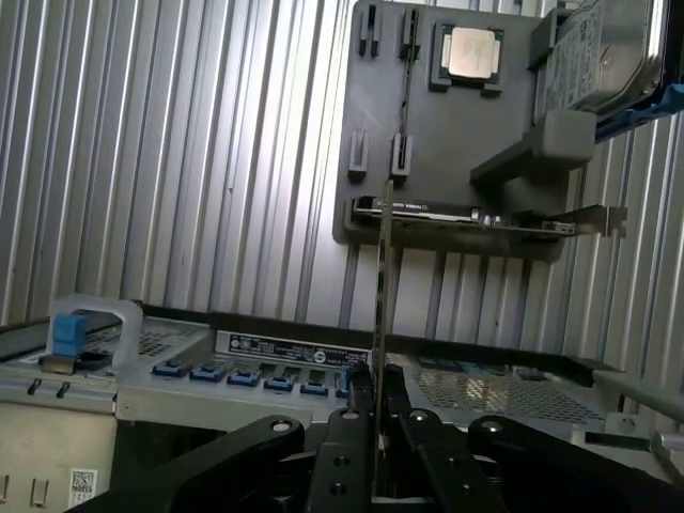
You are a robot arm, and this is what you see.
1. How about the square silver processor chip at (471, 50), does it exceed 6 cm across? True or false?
false
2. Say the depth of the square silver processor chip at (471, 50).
roughly 35.9 cm
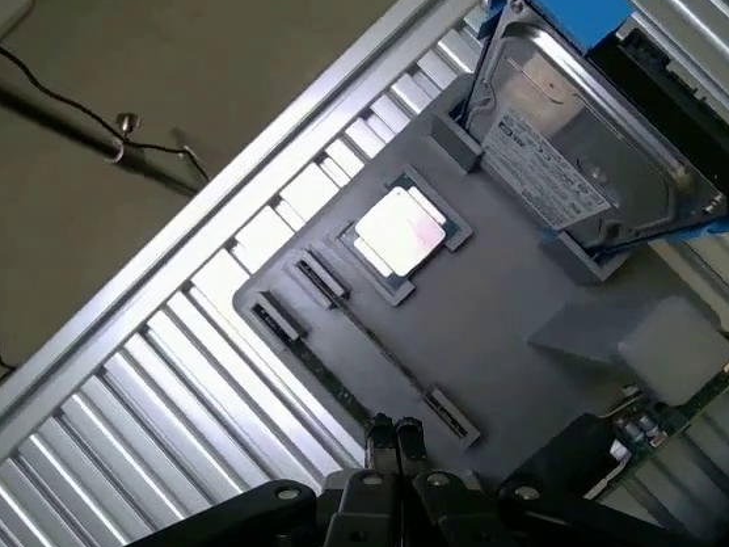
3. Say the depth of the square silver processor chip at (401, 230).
roughly 30.0 cm
